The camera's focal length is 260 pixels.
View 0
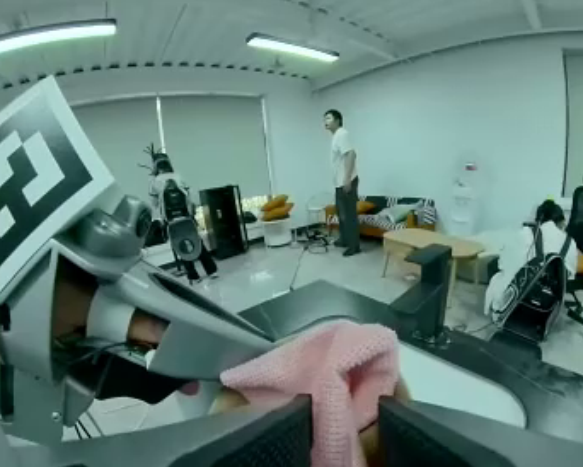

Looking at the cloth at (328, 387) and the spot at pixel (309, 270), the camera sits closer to the cloth at (328, 387).
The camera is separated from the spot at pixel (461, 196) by 262 centimeters.
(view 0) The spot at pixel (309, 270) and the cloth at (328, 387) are 288 centimeters apart.
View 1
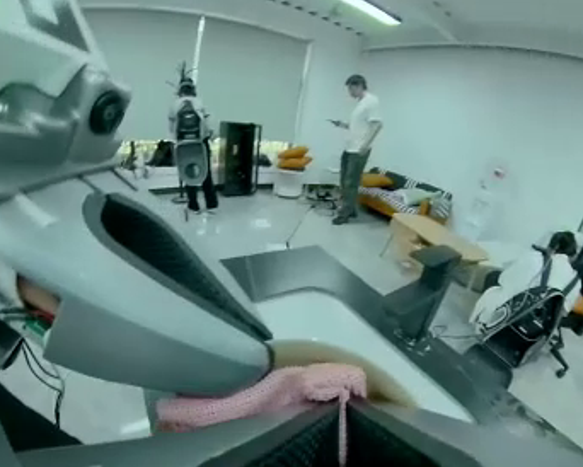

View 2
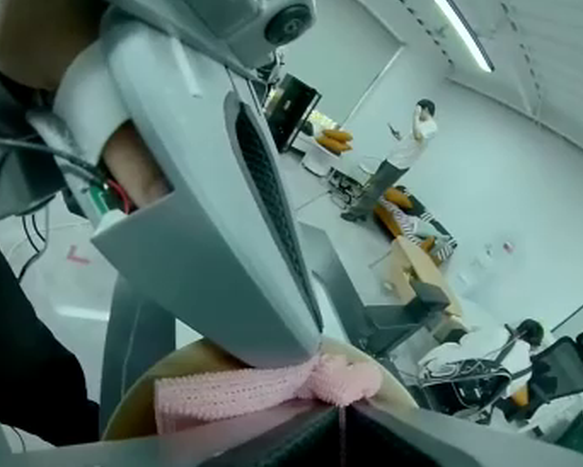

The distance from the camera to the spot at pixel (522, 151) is 245 centimeters.
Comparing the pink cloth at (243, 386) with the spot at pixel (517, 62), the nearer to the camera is the pink cloth at (243, 386).
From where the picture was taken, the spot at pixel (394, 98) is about 376 centimeters away.
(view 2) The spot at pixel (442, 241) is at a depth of 294 centimeters.
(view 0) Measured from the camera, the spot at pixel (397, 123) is 335 centimeters away.
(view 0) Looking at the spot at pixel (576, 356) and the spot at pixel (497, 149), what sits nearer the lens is the spot at pixel (576, 356).
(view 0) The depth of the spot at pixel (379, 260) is 291 centimeters.
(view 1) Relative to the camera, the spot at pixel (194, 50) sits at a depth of 306 centimeters.
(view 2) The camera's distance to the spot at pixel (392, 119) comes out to 393 centimeters.
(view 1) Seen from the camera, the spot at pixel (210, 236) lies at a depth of 258 centimeters.
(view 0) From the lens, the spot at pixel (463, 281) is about 201 centimeters away.
